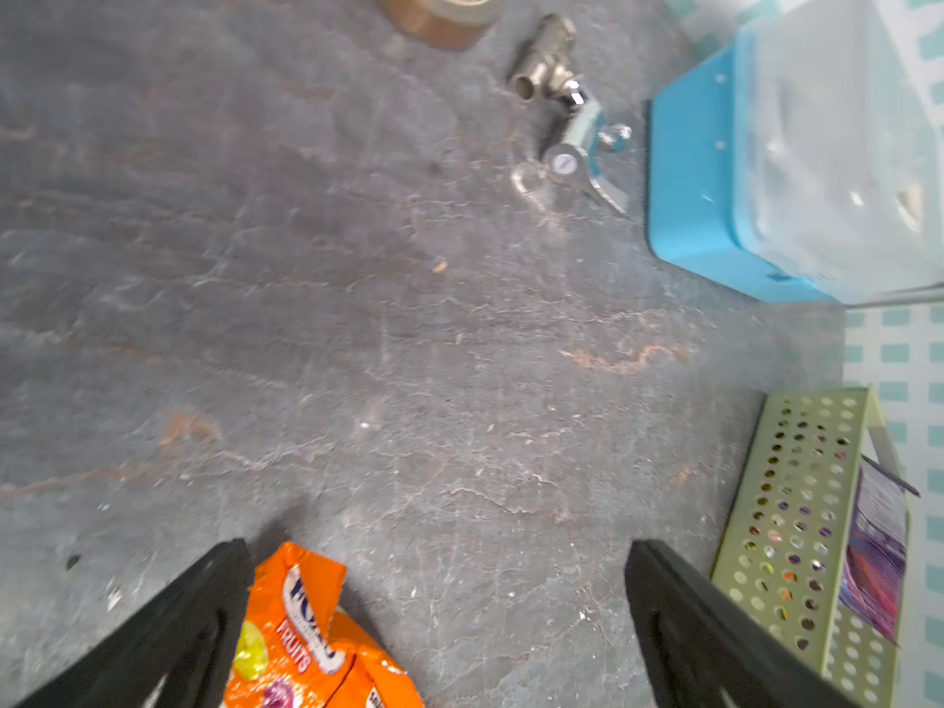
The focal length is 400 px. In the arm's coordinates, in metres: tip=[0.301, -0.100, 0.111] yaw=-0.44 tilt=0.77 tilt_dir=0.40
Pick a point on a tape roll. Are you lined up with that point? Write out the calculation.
Tape roll: at (451, 25)
Going straight down, the gripper lands at: (311, 477)
Offset right in the picture ≈ 0.066 m
Offset up in the picture ≈ 0.218 m
Picture right, in the arm's axes = (cos(yaw), sin(yaw)) = (cos(-0.44), sin(-0.44)) = (0.905, -0.426)
Picture up, in the arm's axes = (-sin(yaw), cos(yaw)) = (0.426, 0.905)
Move = offset right * picture right + offset up * picture up = 0.066 * (0.905, -0.426) + 0.218 * (0.426, 0.905) = (0.153, 0.169) m
Goal = tip + move = (0.301, -0.100) + (0.153, 0.169) = (0.454, 0.069) m
Distance to move = sqrt(0.153^2 + 0.169^2) = 0.228 m
Lined up (within 0.02 m)? 0.228 >= 0.02, so no
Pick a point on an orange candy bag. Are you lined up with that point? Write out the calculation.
Orange candy bag: at (310, 659)
Going straight down, the gripper lands at: (311, 477)
Offset right in the picture ≈ -0.006 m
Offset up in the picture ≈ -0.062 m
Picture right, in the arm's axes = (cos(yaw), sin(yaw)) = (cos(-0.44), sin(-0.44)) = (0.905, -0.426)
Picture up, in the arm's axes = (-sin(yaw), cos(yaw)) = (0.426, 0.905)
Move = offset right * picture right + offset up * picture up = -0.006 * (0.905, -0.426) + (-0.062) * (0.426, 0.905) = (-0.032, -0.054) m
Goal = tip + move = (0.301, -0.100) + (-0.032, -0.054) = (0.269, -0.154) m
Distance to move = sqrt((-0.032)^2 + (-0.054)^2) = 0.063 m
Lined up (within 0.02 m)? 0.063 >= 0.02, so no
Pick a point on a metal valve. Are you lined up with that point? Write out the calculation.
Metal valve: at (546, 75)
Going straight down, the gripper lands at: (311, 477)
Offset right in the picture ≈ 0.136 m
Offset up in the picture ≈ 0.218 m
Picture right, in the arm's axes = (cos(yaw), sin(yaw)) = (cos(-0.44), sin(-0.44)) = (0.905, -0.426)
Picture up, in the arm's axes = (-sin(yaw), cos(yaw)) = (0.426, 0.905)
Move = offset right * picture right + offset up * picture up = 0.136 * (0.905, -0.426) + 0.218 * (0.426, 0.905) = (0.216, 0.139) m
Goal = tip + move = (0.301, -0.100) + (0.216, 0.139) = (0.517, 0.039) m
Distance to move = sqrt(0.216^2 + 0.139^2) = 0.257 m
Lined up (within 0.02 m)? 0.257 >= 0.02, so no
